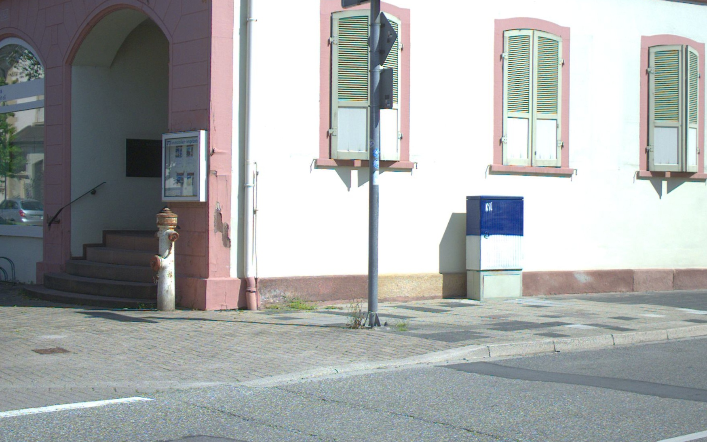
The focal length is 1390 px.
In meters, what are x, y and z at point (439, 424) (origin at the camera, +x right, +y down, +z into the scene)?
(0.60, 1.41, 9.67)

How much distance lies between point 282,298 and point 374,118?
2.56 meters

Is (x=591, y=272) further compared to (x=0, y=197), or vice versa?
(x=0, y=197)

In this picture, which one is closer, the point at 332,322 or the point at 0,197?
the point at 332,322

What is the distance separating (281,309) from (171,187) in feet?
15.1

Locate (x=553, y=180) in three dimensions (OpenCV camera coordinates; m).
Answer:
(2.82, -0.57, 19.48)

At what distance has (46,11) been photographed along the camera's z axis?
21.0m

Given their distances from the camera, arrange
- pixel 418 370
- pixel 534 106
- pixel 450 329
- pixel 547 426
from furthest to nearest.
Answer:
pixel 534 106, pixel 450 329, pixel 418 370, pixel 547 426

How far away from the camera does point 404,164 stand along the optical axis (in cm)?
1793

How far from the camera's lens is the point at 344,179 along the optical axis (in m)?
17.5

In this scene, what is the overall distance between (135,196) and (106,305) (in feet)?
11.4

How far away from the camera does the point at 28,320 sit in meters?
16.1

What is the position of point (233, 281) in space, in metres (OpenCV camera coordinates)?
(-1.43, 0.72, 16.60)

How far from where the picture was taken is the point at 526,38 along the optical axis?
19.1m

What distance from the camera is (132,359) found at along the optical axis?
12608 mm

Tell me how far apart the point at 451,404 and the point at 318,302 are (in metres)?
6.67

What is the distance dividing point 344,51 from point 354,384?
22.4 ft

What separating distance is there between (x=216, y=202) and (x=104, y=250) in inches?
160

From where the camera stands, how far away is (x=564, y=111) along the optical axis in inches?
768

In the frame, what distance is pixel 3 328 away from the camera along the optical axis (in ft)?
49.6

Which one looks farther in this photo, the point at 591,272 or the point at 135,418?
the point at 591,272

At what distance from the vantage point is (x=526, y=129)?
755 inches

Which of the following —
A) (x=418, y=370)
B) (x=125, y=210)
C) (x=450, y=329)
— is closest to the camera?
(x=418, y=370)
